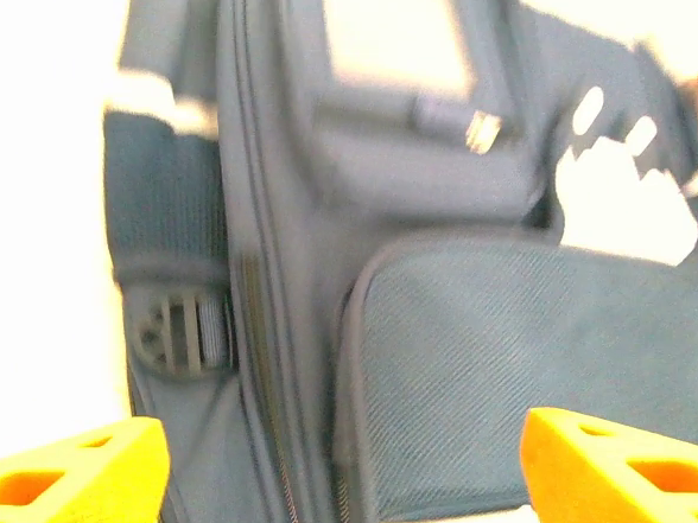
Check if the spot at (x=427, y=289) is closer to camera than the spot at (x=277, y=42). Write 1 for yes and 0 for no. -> 1
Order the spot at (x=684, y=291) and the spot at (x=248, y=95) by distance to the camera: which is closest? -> the spot at (x=248, y=95)
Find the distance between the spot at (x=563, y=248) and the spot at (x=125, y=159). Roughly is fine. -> 8 inches
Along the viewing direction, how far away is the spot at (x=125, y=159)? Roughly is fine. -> 7 inches
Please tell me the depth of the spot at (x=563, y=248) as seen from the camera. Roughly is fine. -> 8 inches
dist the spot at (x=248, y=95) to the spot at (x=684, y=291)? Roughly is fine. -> 10 inches
